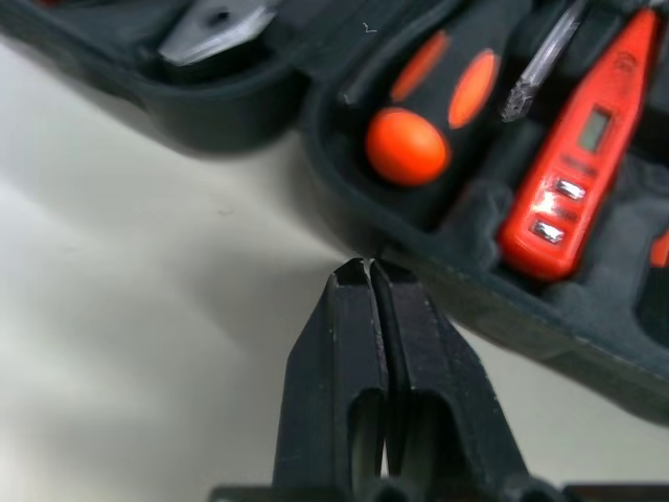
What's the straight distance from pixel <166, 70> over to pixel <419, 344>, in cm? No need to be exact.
Close to 10 centimetres.
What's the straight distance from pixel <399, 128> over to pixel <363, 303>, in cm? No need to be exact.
Close to 5 centimetres.
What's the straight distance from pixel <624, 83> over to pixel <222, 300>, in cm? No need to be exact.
Close to 12 centimetres.
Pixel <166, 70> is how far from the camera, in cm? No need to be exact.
I'd say 11 centimetres.
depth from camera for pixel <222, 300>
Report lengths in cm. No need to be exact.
Pixel <222, 300> sits about 10 centimetres away.
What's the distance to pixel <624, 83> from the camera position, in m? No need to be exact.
About 0.11 metres.
